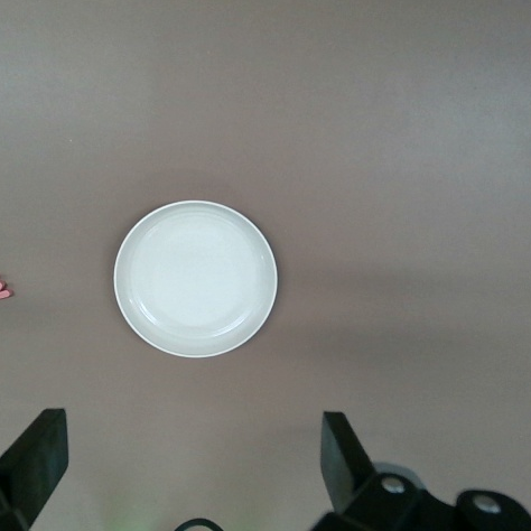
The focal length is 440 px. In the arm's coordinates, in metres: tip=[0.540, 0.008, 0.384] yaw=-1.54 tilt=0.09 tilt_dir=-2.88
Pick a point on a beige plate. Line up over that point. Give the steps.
Beige plate: at (195, 278)
Spot straight below the gripper: (208, 248)
Gap right in the image ≈ -0.017 m
Gap up in the image ≈ -0.038 m
Image right, in the arm's axes = (cos(yaw), sin(yaw)) = (cos(-1.54), sin(-1.54)) = (0.031, -1.000)
Image up, in the arm's axes = (-sin(yaw), cos(yaw)) = (1.000, 0.031)
Move = gap right × image right + gap up × image up = -0.017 × (0.031, -1.000) + (-0.038) × (1.000, 0.031) = (-0.039, 0.016) m
Goal = tip + move = (0.540, 0.008) + (-0.039, 0.016) = (0.501, 0.024) m
Length of the move = √((-0.039)² + 0.016²) = 0.042 m
Lined up already (within 0.02 m)? 0.042 ≥ 0.02, so no
